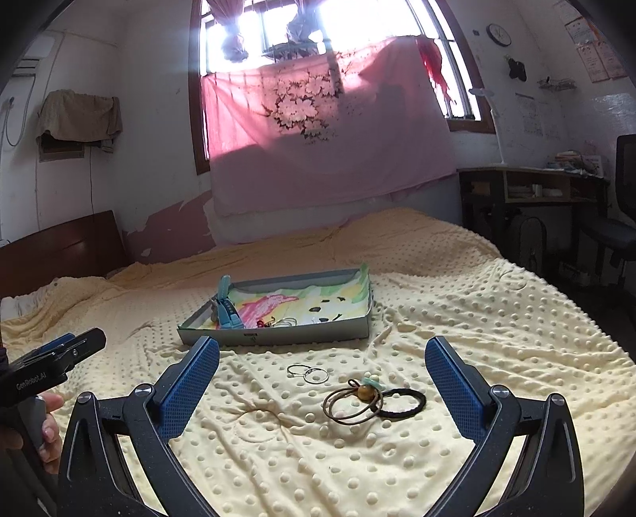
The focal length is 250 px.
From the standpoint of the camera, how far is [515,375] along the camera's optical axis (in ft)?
0.604

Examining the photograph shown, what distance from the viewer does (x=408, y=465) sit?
5.33 inches

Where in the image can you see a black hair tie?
(401, 403)

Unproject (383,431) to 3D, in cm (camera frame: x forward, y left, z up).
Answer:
(17.5, -5.6, -14.4)

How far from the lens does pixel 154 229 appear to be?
1408mm

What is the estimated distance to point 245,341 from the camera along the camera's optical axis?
1.194 feet

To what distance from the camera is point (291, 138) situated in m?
1.147

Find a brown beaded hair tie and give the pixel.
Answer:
(353,399)

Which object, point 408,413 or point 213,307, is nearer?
point 408,413

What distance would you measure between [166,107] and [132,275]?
1.109m

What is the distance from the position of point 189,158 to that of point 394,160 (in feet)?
3.872

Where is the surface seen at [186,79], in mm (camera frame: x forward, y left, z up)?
(1050, 870, 1227)

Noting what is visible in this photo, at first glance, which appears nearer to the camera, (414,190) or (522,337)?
(522,337)

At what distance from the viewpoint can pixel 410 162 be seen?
108.5 cm

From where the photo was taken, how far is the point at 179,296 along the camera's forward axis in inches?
25.66

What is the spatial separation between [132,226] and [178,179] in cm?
58.0

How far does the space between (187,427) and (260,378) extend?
0.367ft

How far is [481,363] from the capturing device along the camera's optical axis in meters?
0.220

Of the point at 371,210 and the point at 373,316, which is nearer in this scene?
the point at 373,316
